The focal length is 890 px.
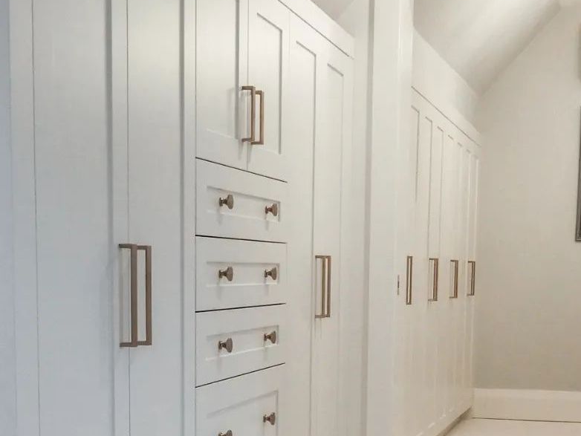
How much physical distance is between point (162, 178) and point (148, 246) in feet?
0.65

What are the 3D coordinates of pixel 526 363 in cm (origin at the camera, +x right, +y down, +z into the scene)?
(159, 98, 621)

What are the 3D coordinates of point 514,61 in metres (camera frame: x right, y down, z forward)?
(1.55, -1.09, 6.33)

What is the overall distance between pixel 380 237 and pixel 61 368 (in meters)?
2.02

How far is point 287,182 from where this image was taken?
2.76 meters

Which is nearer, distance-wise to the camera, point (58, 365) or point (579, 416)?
point (58, 365)

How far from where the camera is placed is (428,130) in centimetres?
445

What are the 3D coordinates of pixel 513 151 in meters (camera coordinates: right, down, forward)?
(1.53, -0.46, 6.29)

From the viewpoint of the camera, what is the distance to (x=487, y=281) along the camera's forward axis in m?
6.30

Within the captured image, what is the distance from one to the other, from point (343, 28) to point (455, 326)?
2.40 m

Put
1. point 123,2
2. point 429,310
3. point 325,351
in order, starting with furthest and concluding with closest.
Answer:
point 429,310
point 325,351
point 123,2

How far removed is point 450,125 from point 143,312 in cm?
346

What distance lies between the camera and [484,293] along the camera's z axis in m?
6.30

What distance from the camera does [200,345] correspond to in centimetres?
214

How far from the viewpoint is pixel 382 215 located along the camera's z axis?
3389mm

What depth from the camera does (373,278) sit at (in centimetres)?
340

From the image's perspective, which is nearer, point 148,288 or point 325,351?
point 148,288

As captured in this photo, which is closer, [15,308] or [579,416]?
[15,308]

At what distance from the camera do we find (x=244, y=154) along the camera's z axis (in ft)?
7.87

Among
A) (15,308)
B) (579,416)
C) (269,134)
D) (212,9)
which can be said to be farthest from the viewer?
(579,416)

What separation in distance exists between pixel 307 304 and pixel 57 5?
1.66 meters

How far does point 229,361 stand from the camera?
2310mm

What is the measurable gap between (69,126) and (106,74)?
179 mm
